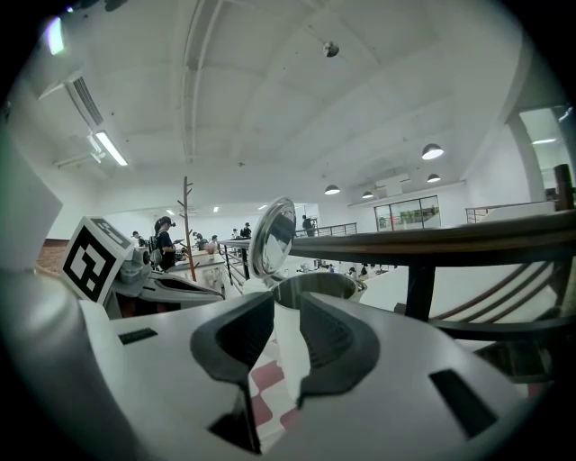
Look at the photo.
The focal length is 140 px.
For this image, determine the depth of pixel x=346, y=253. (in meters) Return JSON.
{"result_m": 0.364}
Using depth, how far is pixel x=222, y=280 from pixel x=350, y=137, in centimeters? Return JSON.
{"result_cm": 495.7}
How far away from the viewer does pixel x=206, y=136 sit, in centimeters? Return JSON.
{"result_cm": 267.0}
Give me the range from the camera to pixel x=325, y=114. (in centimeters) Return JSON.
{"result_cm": 255.1}
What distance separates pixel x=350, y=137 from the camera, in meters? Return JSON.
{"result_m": 3.243}
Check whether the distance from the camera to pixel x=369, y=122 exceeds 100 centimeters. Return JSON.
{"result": true}
